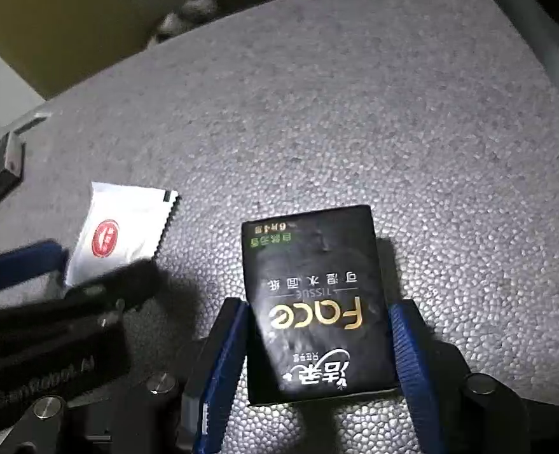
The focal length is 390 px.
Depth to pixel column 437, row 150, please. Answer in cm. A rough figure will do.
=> Roughly 16 centimeters.
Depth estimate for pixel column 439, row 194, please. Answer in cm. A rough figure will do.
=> Somewhere near 16 centimeters.
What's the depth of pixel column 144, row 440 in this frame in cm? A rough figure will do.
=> 6 centimeters.
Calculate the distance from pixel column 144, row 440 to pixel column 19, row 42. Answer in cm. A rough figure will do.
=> Around 52 centimeters.
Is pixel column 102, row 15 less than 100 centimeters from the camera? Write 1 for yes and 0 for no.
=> 1
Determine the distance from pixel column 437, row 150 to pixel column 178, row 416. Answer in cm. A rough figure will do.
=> Roughly 15 centimeters in a straight line.
